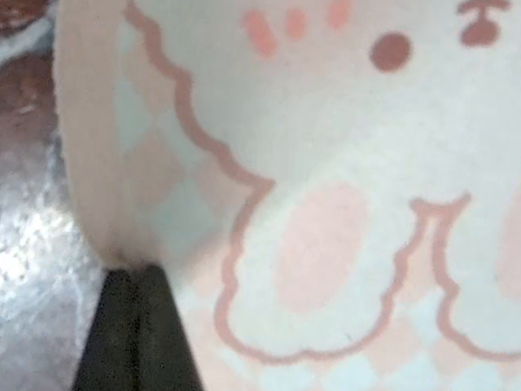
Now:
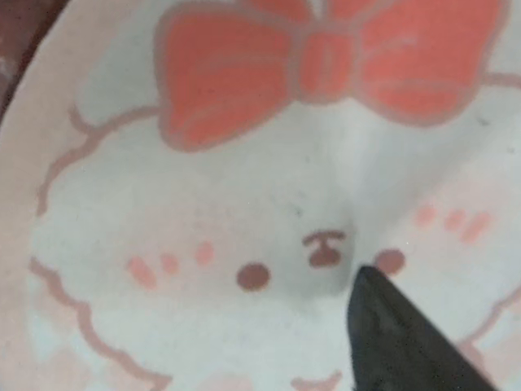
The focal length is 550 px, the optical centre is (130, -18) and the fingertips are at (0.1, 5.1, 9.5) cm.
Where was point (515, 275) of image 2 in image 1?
out of view
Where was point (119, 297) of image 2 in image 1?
[227, 67]
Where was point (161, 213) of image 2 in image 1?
out of view
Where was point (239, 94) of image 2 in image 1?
out of view
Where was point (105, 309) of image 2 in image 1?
[209, 81]
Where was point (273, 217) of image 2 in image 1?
out of view
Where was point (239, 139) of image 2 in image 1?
out of view
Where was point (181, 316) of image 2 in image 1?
[297, 100]
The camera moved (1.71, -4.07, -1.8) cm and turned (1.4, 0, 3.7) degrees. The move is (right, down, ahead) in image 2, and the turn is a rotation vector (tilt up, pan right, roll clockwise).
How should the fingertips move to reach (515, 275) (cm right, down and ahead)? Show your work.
In image 1: out of view, so can't triangulate
Depth ≈ 10.4 cm
Right of the camera ≈ 7.3 cm
Down from the camera ≈ 5.2 cm
From the fingertips = (right, down, depth) − fingertips = (7.3, 5.2, 10.4) − (0.1, 5.1, 9.5) = (7.2, 0.1, 0.9) cm
Between the fingers? no
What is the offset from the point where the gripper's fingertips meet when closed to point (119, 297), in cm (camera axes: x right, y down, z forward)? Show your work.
In image 1: (227, 67)
Lens distortion: small
Without the rotation = (227, 67) rotated by (-1.4, 0, -3.7) degrees = (233, 74)
Disparity in y = 74 − 297 = -223 px
Pixels from centre = 74 − (-18) = 92 px
Depth = (focal length × move down − pixels from centre × move ahead) / disparity = (550 × (-4.07) − 92 × (-1.8)) / (-223) = (-2238.5 − (-165.6)) / (-223) = -2072.9 / (-223) = 9.3 cm
Right of the camera ≈ -0.2 cm
Down from the camera ≈ 5.0 cm
From the fingertips = (right, down, depth) − fingertips = (-0.2, 5.0, 9.3) − (0.1, 5.1, 9.5) = (-0.3, -0.1, -0.2) cm
Between the fingers? yes
